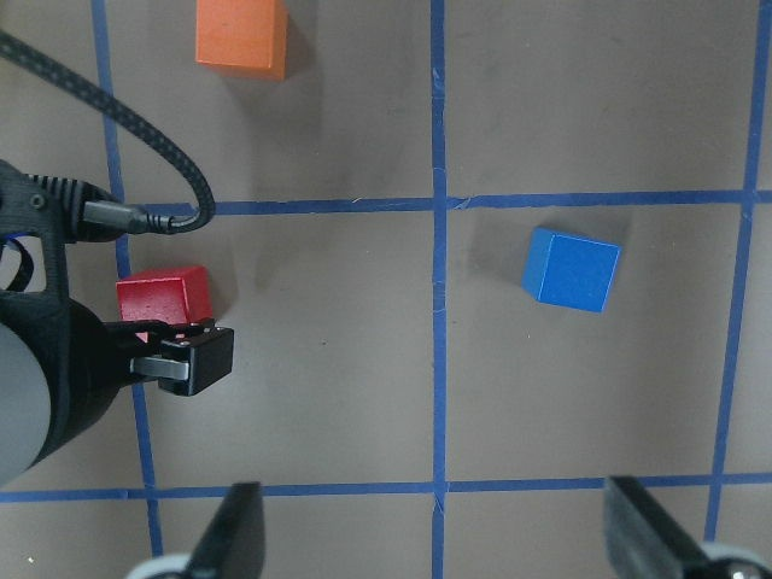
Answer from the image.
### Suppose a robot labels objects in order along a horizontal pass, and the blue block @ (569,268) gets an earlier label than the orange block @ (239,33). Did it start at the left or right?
right

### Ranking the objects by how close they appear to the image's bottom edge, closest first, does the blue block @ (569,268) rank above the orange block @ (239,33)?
yes

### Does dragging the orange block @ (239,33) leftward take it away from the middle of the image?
yes

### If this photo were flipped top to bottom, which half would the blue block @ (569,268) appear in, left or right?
right

